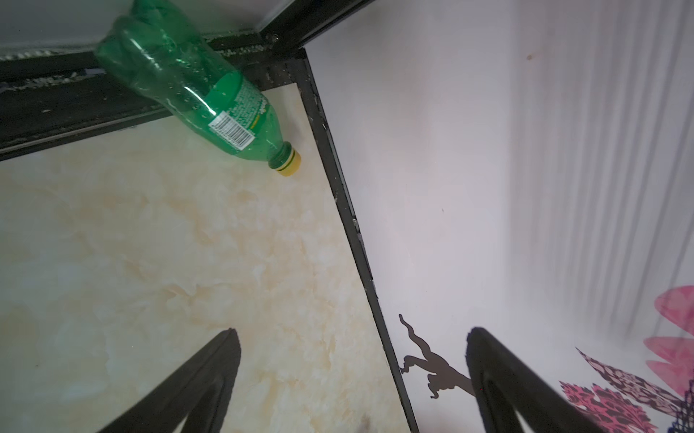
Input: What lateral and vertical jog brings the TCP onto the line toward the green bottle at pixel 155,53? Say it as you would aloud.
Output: Five inches to the left, four inches up.
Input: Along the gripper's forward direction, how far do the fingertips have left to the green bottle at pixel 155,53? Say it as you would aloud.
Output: Five inches.
